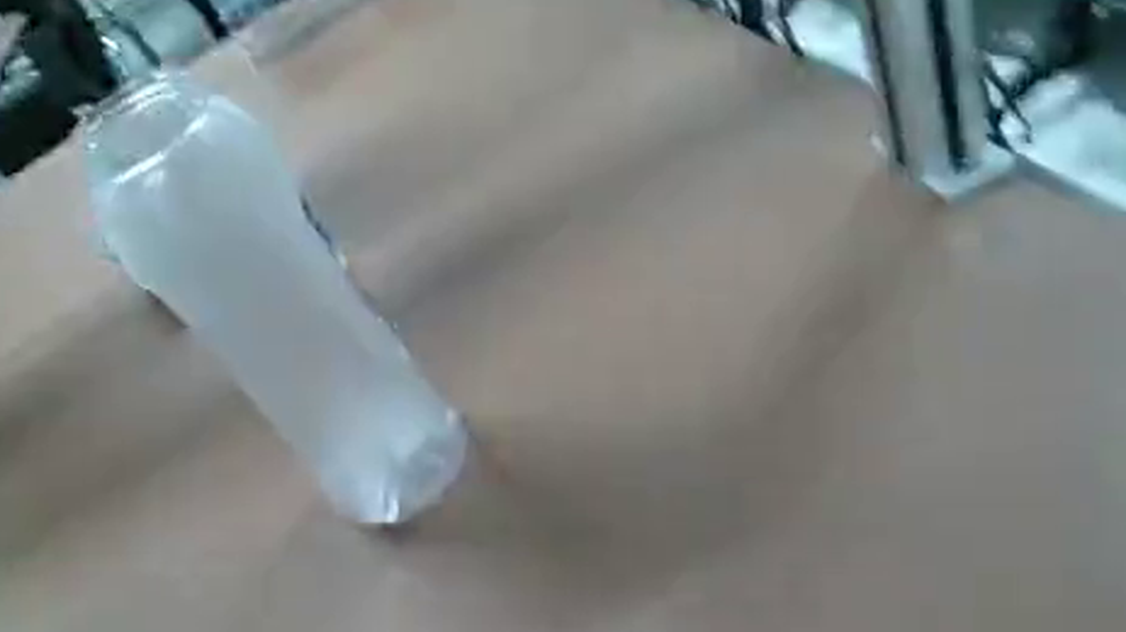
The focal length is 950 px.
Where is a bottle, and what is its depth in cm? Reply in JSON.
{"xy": [198, 202], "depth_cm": 38.7}
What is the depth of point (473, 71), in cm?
93.0
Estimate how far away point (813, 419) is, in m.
0.43
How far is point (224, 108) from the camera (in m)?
0.40
